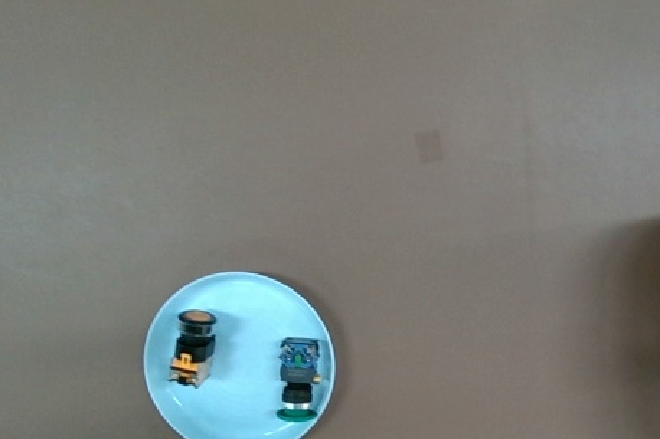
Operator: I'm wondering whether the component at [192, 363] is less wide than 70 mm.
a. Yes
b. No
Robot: a
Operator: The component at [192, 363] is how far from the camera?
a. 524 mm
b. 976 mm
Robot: a
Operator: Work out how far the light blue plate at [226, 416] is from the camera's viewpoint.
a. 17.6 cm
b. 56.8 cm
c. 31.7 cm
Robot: b
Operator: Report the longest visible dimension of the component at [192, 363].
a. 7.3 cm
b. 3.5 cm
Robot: a
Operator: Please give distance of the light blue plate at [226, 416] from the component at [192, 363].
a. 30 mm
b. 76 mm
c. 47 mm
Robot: b
